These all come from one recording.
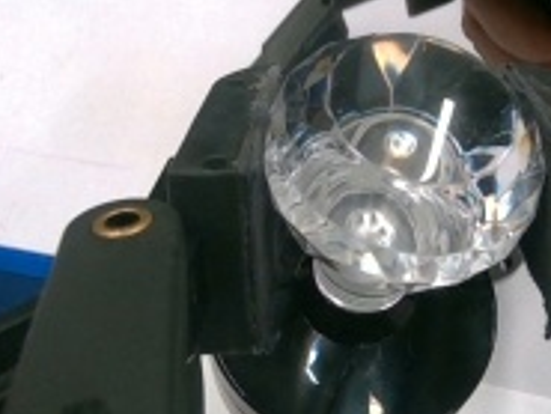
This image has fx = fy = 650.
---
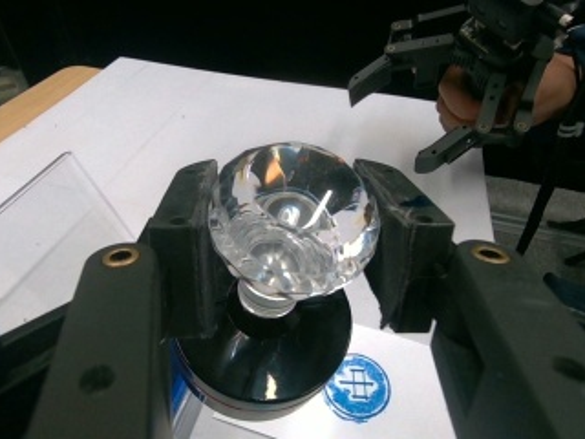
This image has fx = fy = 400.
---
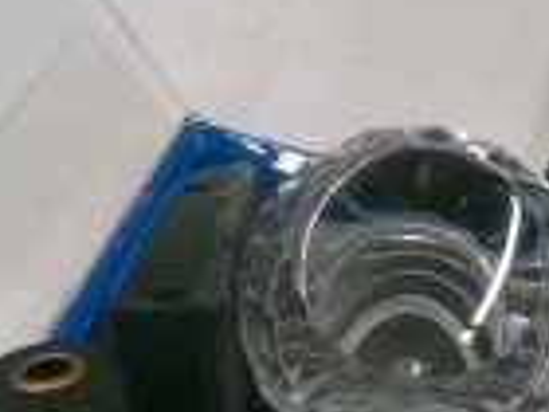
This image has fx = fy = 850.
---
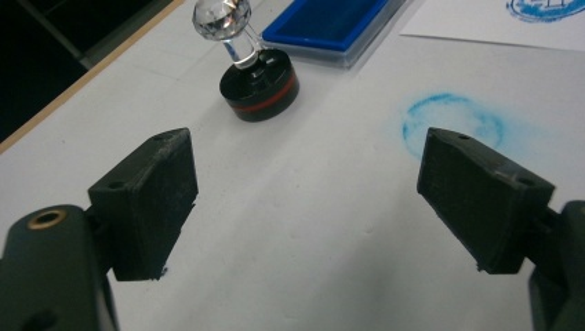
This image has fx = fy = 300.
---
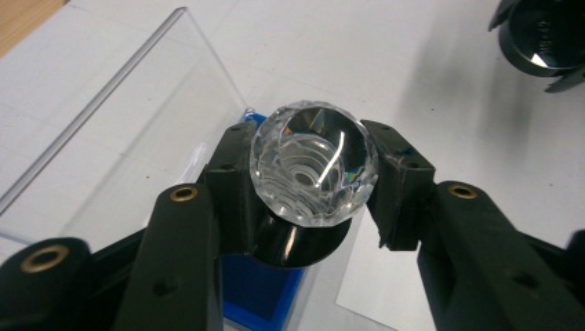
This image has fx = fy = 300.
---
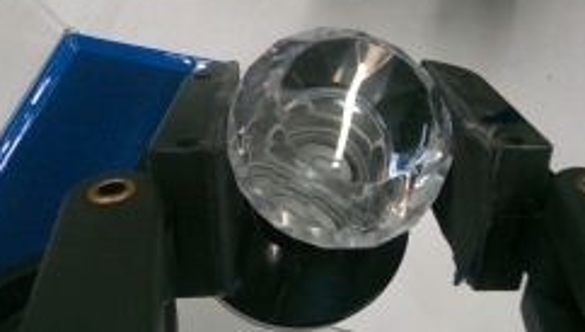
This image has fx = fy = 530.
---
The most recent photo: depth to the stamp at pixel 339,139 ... 9.7 cm
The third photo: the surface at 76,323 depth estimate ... 23.0 cm
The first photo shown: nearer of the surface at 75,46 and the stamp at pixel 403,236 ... the stamp at pixel 403,236
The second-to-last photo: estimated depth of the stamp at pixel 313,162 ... 10.0 cm
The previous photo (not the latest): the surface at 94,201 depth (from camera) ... 20.8 cm
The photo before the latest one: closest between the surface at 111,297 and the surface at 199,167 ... the surface at 111,297
